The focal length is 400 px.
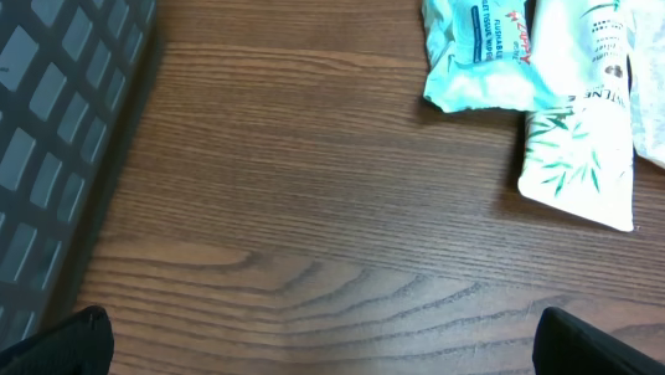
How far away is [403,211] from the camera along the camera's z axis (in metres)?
0.253

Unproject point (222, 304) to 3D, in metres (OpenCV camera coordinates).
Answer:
(-0.065, 0.070, 0.237)

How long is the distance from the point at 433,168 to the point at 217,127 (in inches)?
6.01

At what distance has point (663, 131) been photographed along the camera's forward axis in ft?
0.821

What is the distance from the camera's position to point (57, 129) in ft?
0.631

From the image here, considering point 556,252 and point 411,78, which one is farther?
point 411,78

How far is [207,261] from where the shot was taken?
0.812ft

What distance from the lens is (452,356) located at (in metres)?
0.219

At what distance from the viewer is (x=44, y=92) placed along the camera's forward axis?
180 millimetres

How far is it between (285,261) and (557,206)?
0.159 metres

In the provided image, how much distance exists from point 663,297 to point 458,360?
0.118 metres

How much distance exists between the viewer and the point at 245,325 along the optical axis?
0.231 metres

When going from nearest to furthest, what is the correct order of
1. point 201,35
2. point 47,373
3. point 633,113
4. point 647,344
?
point 47,373
point 647,344
point 633,113
point 201,35

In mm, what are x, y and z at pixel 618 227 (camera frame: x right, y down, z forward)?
(163, 23, 235)

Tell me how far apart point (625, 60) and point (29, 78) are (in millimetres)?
317

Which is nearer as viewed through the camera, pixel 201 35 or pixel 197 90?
pixel 197 90

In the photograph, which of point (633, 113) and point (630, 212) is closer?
point (630, 212)

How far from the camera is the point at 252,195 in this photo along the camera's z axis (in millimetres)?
264

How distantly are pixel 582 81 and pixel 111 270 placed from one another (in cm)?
31.2

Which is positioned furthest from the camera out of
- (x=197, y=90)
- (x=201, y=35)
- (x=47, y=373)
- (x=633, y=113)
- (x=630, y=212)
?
(x=201, y=35)

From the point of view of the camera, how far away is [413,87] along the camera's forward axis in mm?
290

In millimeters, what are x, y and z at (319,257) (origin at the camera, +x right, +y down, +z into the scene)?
(-8, 42, 245)
